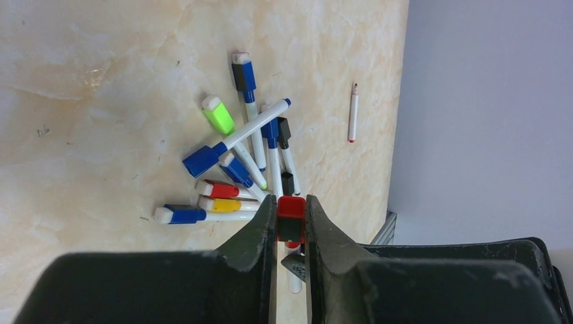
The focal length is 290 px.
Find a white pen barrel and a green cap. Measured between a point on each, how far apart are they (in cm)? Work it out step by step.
White pen barrel: at (287, 154), depth ~ 31.5 cm
Green cap: at (215, 111), depth ~ 21.7 cm
Offset across the image ~ 6.0 cm
Depth offset = 31.5 - 21.7 = 9.8 cm
Total distance = sqrt(offset across the image**2 + depth offset**2) = sqrt(6.0**2 + 9.8**2) = 11.5 cm
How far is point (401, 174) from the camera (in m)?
0.72
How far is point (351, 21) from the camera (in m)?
0.36
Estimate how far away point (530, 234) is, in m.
0.60
